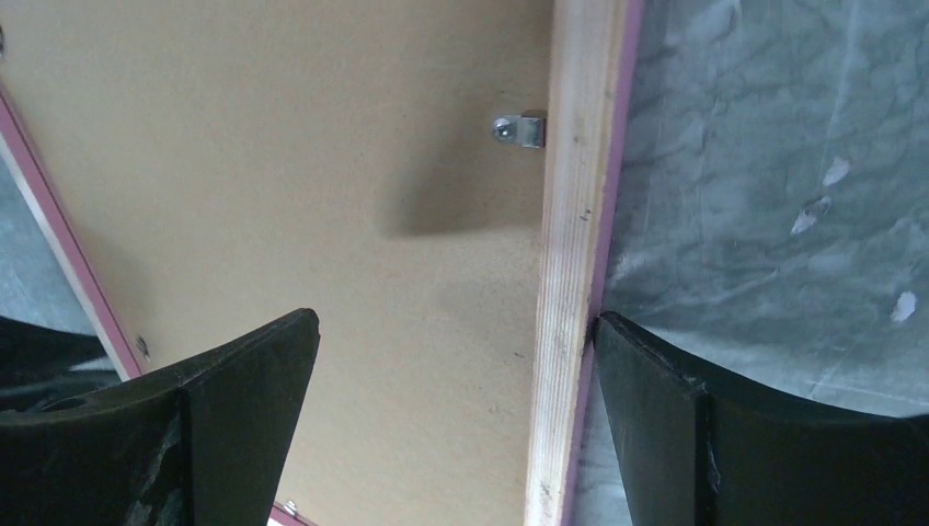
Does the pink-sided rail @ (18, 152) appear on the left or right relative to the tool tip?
To reach the pink-sided rail @ (18, 152), the hand has to go left.
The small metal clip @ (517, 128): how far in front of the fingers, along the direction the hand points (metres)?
The gripper's remaining advance to be level with the small metal clip @ (517, 128) is 0.036 metres.
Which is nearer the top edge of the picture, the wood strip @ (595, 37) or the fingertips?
The wood strip @ (595, 37) is nearer the top of the picture than the fingertips.
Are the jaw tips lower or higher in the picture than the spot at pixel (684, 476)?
The jaw tips are higher in the picture.
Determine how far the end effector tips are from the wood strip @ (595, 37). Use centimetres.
The gap from the gripper tips to the wood strip @ (595, 37) is around 8.8 centimetres.
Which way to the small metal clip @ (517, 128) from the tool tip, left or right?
Aligning the TCP with the small metal clip @ (517, 128) requires a shift to the right.
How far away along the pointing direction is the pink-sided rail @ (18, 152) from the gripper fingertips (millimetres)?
Moving straight along its axis, the tool tip reaches the level of the pink-sided rail @ (18, 152) after 147 millimetres.
